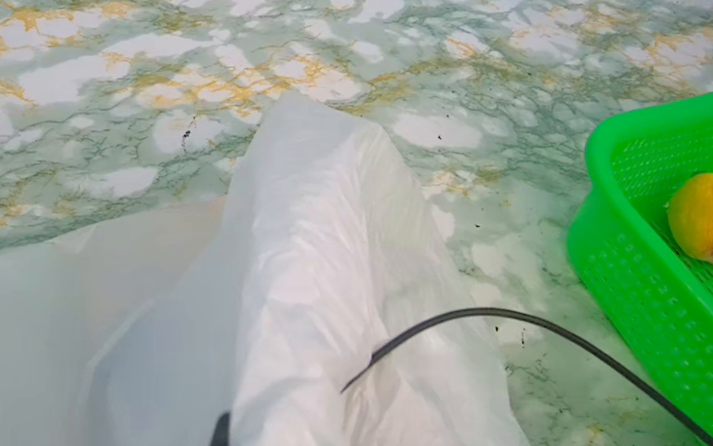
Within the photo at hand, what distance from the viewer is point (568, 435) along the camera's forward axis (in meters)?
0.408

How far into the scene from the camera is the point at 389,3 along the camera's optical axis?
599 millimetres

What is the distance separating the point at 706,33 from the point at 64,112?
748 mm

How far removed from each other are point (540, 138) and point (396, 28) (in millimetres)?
172

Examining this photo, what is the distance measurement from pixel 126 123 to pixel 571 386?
36.5 centimetres

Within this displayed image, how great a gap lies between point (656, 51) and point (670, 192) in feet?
0.741

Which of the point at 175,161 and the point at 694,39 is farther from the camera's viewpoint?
the point at 694,39

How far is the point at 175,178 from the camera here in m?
0.402

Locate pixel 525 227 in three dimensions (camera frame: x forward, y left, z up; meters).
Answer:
(0.489, -0.131, 0.002)

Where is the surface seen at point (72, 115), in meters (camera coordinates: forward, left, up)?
(0.397, 0.225, 0.079)

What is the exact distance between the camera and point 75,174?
37.4cm

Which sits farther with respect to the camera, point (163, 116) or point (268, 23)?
point (268, 23)

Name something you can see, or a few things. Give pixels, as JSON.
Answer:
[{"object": "plastic bag", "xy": [19, 393]}]

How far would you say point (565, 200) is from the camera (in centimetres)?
52.0

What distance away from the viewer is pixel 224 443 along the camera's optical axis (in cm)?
8.5

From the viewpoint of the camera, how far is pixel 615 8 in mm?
720

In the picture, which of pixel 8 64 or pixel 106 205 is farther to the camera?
pixel 8 64

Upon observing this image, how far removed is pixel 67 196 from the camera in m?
0.365
